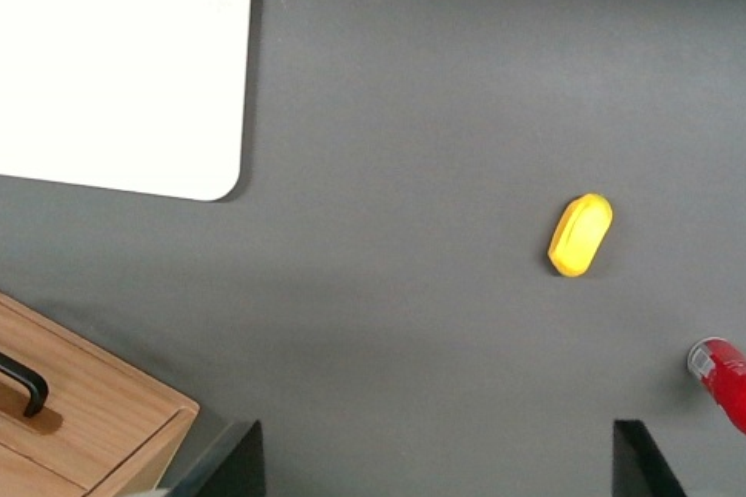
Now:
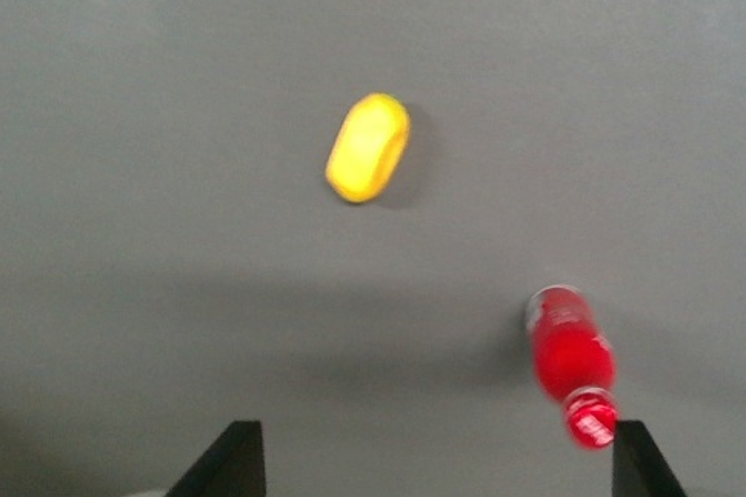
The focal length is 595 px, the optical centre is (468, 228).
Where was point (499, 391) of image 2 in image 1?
[666, 418]
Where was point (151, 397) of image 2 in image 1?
[389, 428]
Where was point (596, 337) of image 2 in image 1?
out of view
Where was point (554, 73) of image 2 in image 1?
[721, 174]
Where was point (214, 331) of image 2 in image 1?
[443, 376]
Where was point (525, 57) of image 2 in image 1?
[699, 163]
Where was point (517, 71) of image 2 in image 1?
[692, 173]
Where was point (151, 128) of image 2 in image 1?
[402, 218]
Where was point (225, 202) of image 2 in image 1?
[458, 275]
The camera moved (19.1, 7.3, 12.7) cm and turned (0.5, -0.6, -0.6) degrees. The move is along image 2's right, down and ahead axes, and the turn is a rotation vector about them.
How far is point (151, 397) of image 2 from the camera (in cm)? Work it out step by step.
Match in image 1: (389, 428)
Lens distortion: small
Corrected for the turn = (389, 428) rotated by (-0.5, 0.6, 0.6) degrees = (393, 433)
Disparity in x = 393 − 151 = 242 px
Pixels from centre = 393 − 468 = -75 px
Depth = (focal length × move right − pixels from centre × move ahead) / disparity = (595 × 19.1 − (-75) × 12.7) / 242 = (11364.5 − (-952.5)) / 242 = 12317 / 242 = 50.9 cm
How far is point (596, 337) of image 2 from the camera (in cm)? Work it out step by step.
Match in image 1: out of view, so can't triangulate
Estimated depth ≈ 37.7 cm
